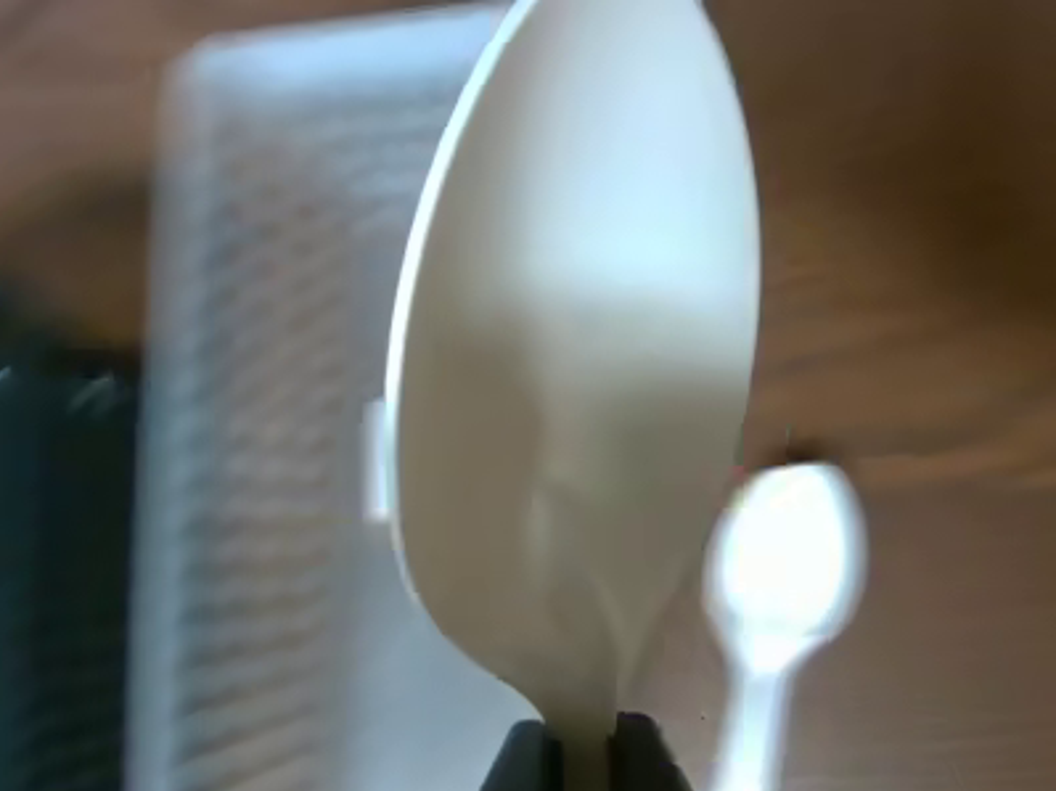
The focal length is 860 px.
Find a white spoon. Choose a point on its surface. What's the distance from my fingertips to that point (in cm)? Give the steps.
Where the fingertips would meet: pixel (564, 788), depth ≈ 9.5 cm
White spoon: pixel (790, 546), depth ≈ 28.4 cm
Ahead = object depth − fingertip depth = 28.4 − 9.5 = 18.9 cm
Right of the fingertips ≈ 7.4 cm
Down from the fingertips ≈ -1.1 cm
Total distance = √(ahead² + right² + down²) = √(18.9² + 7.4² + (-1.1)²) = 20.3 cm
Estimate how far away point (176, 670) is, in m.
0.245
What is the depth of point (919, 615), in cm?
27.5
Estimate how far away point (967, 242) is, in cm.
27.9
